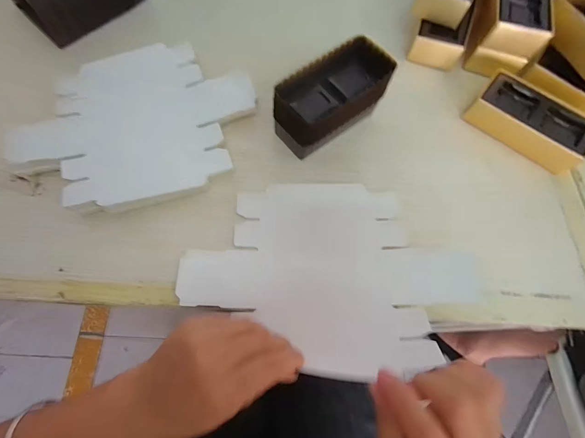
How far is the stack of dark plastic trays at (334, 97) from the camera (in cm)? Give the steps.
Edge pixels: (275, 134), (391, 56)
Physical size ≈ 14.2 cm
Size in the image = √((391 - 275)² + (134 - 56)²) = 140 px
Focal length ≈ 310 px
Depth = focal length × physical size / size in the image = 310 × 14.2 / 140 = 31.4 cm
